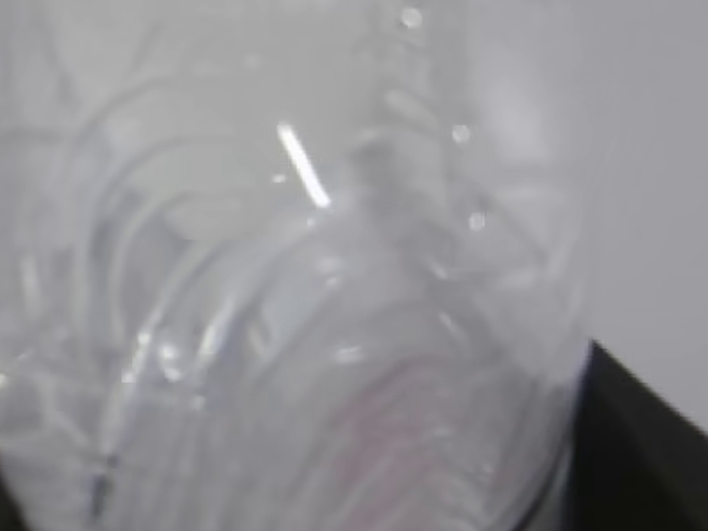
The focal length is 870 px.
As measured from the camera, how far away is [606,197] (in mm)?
300

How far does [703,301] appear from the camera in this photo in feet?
0.952

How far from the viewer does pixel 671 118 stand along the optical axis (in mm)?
294

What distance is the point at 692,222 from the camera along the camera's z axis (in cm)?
29.2

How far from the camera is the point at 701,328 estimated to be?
290 millimetres

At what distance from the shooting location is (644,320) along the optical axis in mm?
297
